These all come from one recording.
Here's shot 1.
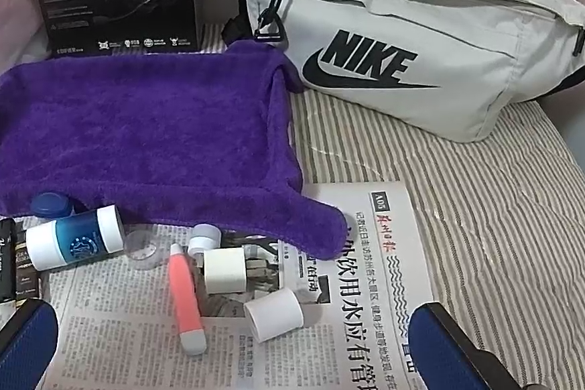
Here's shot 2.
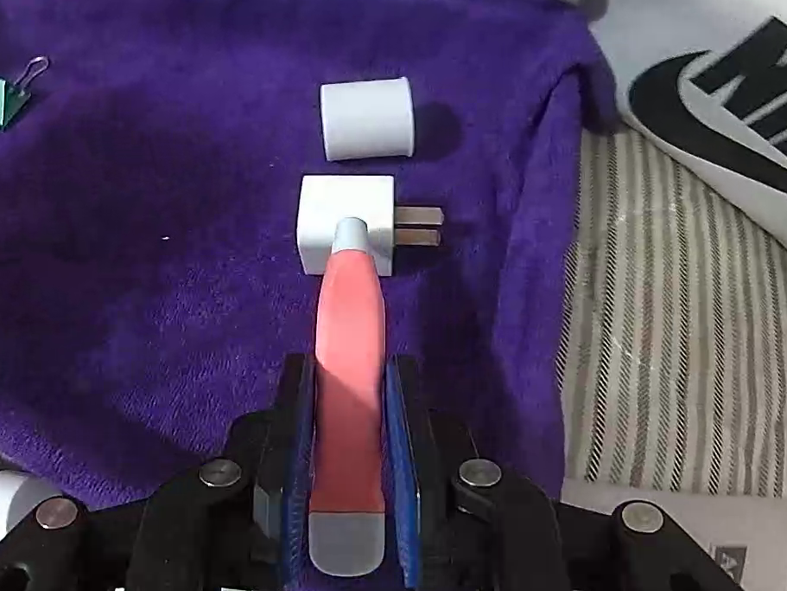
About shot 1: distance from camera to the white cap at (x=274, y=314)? The white cap at (x=274, y=314) lies at roughly 252 mm from the camera.
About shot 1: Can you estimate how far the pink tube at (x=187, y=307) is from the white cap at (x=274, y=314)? The vector from the white cap at (x=274, y=314) to the pink tube at (x=187, y=307) has a length of 61 mm.
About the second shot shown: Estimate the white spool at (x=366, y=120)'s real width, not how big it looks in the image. The true width of the white spool at (x=366, y=120) is 32 mm.
